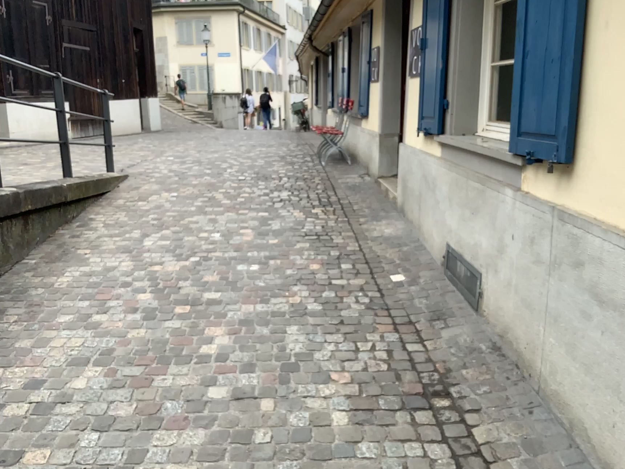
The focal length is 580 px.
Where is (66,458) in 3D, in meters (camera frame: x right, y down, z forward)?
(-0.91, 0.84, 2.19)

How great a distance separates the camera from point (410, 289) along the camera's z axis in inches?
148

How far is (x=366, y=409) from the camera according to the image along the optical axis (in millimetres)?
2497

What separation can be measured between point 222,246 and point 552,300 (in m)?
2.85

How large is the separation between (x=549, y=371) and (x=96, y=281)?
2.86 meters

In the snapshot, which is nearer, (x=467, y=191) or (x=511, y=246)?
(x=511, y=246)

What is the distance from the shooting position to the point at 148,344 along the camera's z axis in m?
3.06

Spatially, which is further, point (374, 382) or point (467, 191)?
point (467, 191)

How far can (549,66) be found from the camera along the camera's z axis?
2.27 meters

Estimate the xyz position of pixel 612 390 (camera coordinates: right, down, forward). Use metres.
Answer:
(1.00, 0.52, 1.94)

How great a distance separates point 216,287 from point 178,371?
1066mm

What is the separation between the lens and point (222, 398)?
101 inches

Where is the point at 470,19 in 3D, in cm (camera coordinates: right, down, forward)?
(104, -141, 380)

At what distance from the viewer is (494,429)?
7.65 ft

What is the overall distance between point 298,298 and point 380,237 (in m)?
1.43

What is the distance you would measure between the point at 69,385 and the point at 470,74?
9.97ft

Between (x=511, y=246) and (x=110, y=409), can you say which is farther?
(x=511, y=246)

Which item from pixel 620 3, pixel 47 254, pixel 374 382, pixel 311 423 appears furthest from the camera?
pixel 47 254

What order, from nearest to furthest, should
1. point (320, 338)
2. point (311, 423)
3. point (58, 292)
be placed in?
point (311, 423) → point (320, 338) → point (58, 292)

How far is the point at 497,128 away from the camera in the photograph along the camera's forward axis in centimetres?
389

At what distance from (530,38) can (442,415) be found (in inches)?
64.0

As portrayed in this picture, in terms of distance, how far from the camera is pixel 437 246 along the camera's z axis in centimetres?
414

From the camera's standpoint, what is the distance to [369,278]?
3.98 metres
